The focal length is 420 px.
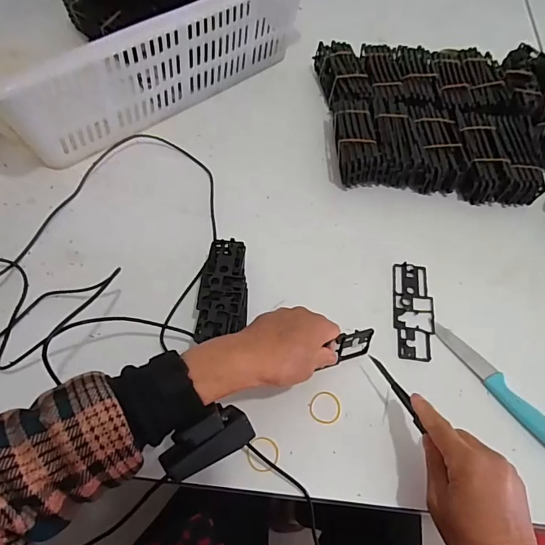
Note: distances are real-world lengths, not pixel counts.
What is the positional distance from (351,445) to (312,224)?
27.1 centimetres

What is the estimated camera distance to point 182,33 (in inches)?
22.14

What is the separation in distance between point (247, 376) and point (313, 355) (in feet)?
0.24

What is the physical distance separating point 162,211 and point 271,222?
0.443ft

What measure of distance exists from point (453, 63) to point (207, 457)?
66.1 centimetres

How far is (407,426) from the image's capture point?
394mm

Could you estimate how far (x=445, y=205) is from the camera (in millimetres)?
563

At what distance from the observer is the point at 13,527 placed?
0.775 feet

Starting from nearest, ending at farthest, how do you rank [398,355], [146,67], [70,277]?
[398,355], [70,277], [146,67]

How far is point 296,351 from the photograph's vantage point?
341 mm

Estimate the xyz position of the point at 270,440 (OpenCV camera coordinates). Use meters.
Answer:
(-0.002, 0.163, 0.382)

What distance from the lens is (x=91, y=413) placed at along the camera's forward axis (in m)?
0.27

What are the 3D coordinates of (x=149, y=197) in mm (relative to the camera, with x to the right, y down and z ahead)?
(-152, -88, 548)

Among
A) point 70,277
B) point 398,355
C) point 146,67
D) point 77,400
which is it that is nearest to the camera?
point 77,400

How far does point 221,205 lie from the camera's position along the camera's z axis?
54.9cm

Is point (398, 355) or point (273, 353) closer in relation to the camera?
point (273, 353)

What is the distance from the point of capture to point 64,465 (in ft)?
0.85

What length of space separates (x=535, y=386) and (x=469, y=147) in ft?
1.02

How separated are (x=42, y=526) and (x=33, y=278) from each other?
29.0cm

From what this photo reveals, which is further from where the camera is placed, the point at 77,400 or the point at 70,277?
the point at 70,277

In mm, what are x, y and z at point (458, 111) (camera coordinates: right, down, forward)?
(257, -214, 607)

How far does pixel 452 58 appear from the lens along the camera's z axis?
2.229 feet

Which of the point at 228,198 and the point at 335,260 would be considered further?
the point at 228,198
